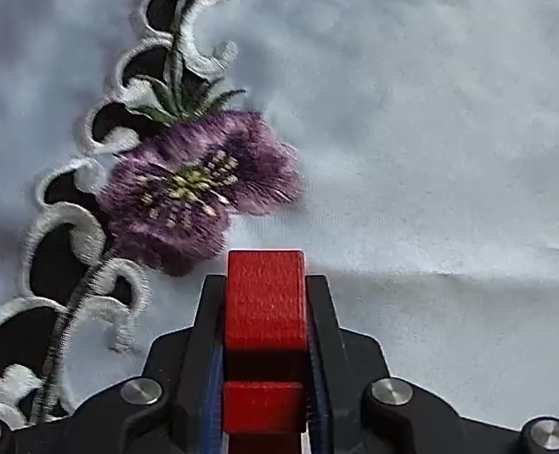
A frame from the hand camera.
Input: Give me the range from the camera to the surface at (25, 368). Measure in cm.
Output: About 13.5 cm.
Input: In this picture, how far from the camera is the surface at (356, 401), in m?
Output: About 0.083 m.
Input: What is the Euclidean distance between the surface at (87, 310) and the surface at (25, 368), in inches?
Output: About 1.0 in.
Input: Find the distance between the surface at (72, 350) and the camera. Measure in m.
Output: About 0.139 m.
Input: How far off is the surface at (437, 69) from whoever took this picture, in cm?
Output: About 17.3 cm.
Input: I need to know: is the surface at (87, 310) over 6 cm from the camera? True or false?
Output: True.
